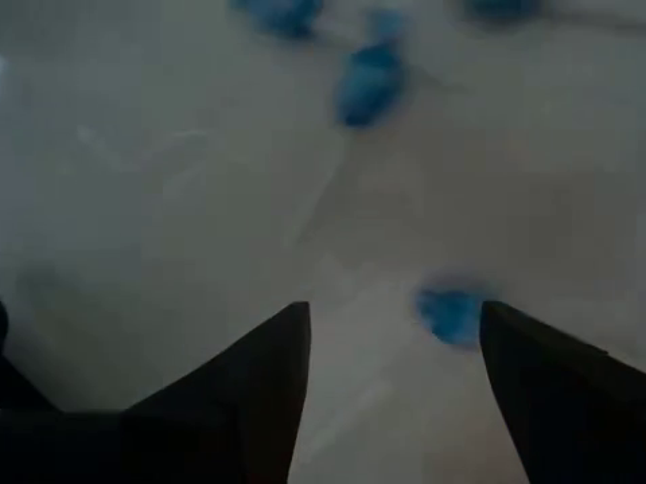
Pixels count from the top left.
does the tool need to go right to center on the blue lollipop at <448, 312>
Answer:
yes
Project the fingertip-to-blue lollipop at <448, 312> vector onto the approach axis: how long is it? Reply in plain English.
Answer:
In the pointing direction, the distance still to close between the jaws and the blue lollipop at <448, 312> is 5.6 centimetres.
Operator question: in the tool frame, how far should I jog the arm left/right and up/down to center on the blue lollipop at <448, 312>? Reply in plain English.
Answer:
In the gripper's frame, pointing the fingers straight at the blue lollipop at <448, 312> calls for a shift of 2.4 centimetres to the right and 2.8 centimetres down.
